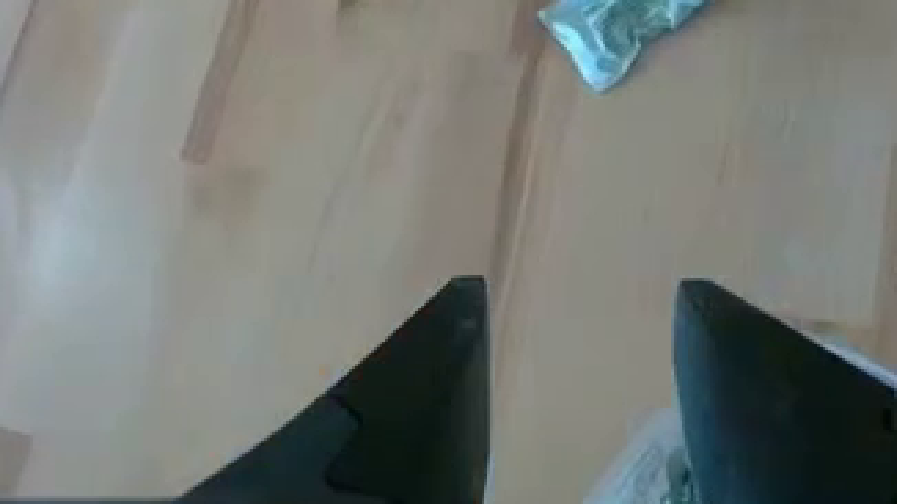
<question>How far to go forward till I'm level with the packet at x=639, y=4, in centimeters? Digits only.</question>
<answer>16.0</answer>
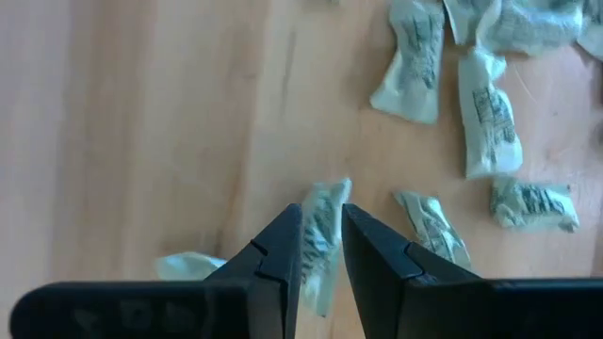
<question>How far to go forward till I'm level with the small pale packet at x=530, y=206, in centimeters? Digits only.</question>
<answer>2.9</answer>
